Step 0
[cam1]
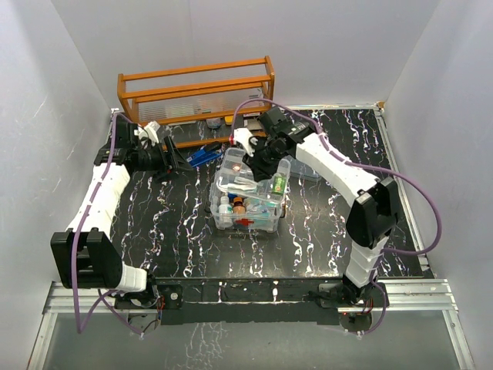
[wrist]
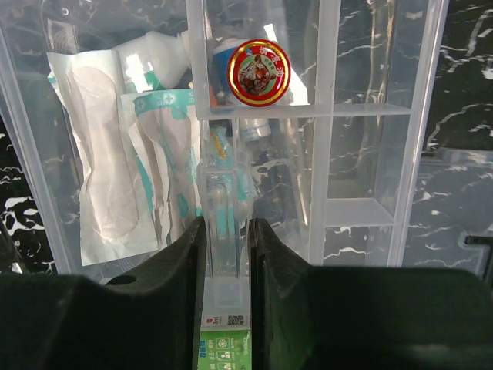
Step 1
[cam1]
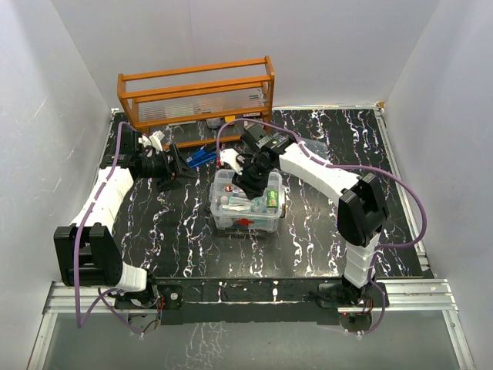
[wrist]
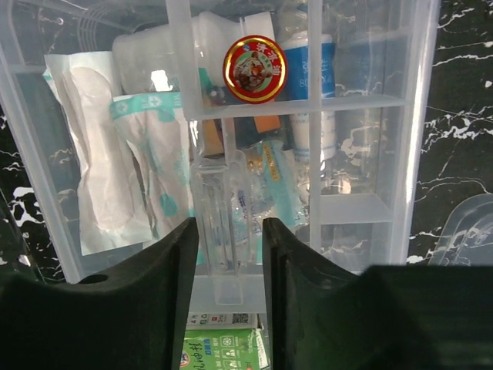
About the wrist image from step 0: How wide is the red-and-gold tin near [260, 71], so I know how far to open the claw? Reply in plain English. The true width of the red-and-gold tin near [260, 71] is 25 mm.
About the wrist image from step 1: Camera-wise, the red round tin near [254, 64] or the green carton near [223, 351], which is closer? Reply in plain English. In the depth comparison of the red round tin near [254, 64] and the green carton near [223, 351], the closer one is the red round tin.
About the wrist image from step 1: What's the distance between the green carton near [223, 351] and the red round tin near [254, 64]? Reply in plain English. The distance of the green carton near [223, 351] from the red round tin near [254, 64] is about 139 mm.
